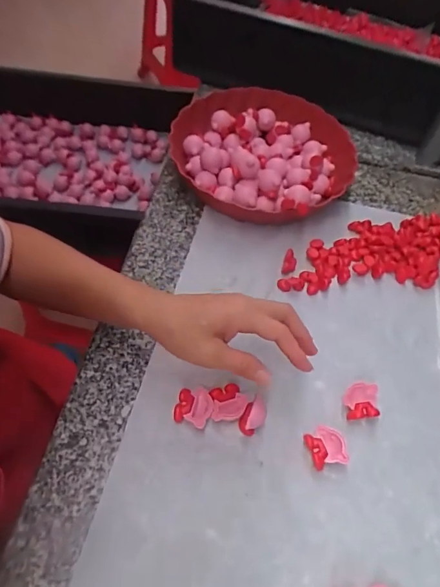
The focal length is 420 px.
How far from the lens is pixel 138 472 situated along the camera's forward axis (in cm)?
35.9

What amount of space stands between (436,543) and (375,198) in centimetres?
42.2

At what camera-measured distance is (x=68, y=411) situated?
15.10 inches

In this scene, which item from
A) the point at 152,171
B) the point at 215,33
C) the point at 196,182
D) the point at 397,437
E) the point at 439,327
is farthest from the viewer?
the point at 152,171

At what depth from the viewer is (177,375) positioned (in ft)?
1.340

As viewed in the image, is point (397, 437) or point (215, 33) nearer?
point (397, 437)

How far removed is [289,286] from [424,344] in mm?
159

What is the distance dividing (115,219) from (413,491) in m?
0.568

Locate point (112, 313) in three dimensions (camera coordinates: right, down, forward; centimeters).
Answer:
(-9.4, 1.8, 36.6)

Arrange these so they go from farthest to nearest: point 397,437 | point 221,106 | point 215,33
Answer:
point 215,33
point 221,106
point 397,437

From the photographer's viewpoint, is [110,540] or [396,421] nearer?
[110,540]

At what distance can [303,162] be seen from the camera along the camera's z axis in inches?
21.22

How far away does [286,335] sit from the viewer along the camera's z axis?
0.336 metres

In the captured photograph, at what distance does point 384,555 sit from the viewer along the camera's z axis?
0.339 m

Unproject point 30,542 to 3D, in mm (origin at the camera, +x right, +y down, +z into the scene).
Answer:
(-148, 194, 325)

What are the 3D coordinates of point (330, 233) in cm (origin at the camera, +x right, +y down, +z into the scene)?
(14.2, -7.8, 53.8)

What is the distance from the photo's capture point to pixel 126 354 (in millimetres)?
420

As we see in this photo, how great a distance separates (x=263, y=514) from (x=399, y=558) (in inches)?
4.49

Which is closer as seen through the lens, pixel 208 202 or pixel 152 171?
pixel 208 202

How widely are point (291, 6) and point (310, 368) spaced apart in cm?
82.4

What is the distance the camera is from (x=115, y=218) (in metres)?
0.705

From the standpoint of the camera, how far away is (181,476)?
1.184ft
